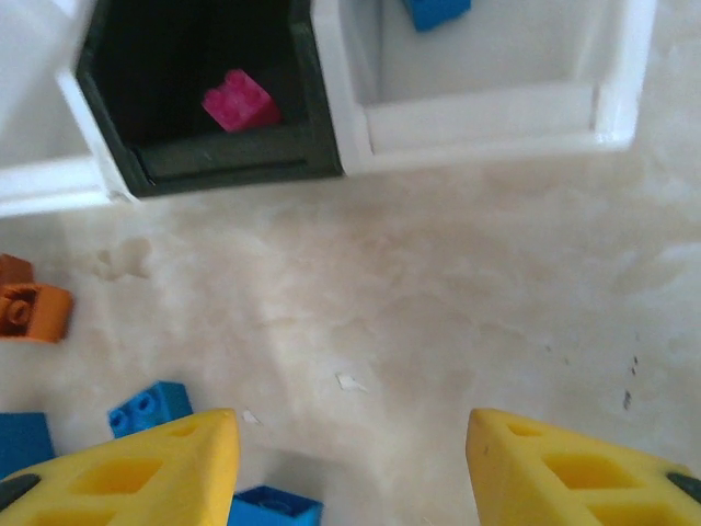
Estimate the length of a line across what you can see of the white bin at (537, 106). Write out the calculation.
Physical span ≈ 12.0 cm
Edges: (326, 87), (641, 87)
Span in pixels = 641 - 326 = 315 px
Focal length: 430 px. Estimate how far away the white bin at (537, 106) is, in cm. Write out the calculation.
Distance from the camera = focal length * physical span / span in pixels = 430 * 12.0 / 315 = 16.4 cm
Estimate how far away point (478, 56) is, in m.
0.232
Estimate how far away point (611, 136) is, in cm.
16.7
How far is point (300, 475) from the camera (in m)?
0.193
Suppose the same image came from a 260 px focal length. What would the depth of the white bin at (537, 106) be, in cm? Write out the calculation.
Distance from the camera = focal length * physical span / span in pixels = 260 * 12.0 / 315 = 9.9 cm
